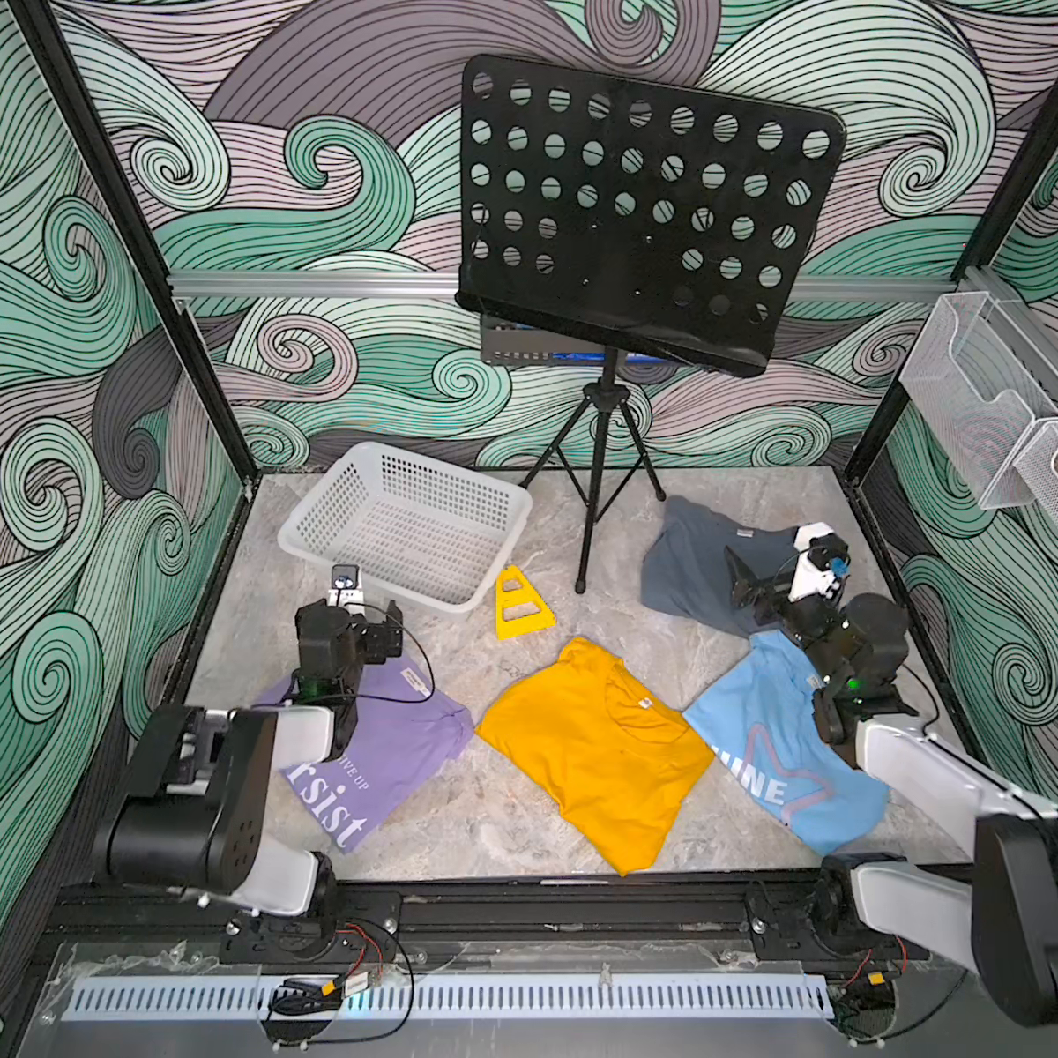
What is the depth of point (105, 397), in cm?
86.1
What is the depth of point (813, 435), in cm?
122.9
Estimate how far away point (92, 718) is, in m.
0.833
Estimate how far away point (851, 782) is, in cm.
84.0
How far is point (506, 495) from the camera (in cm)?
107.6
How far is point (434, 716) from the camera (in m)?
0.905
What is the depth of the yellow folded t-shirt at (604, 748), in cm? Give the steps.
Endpoints: (531, 674), (678, 821)
Actual size ≈ 27.5 cm
Apparent size = √((678 - 531)² + (821 - 674)²) = 208 px
Focal length ≈ 640 px
Depth = focal length × actual size / apparent size = 640 × 27.5 / 208 = 84.6 cm
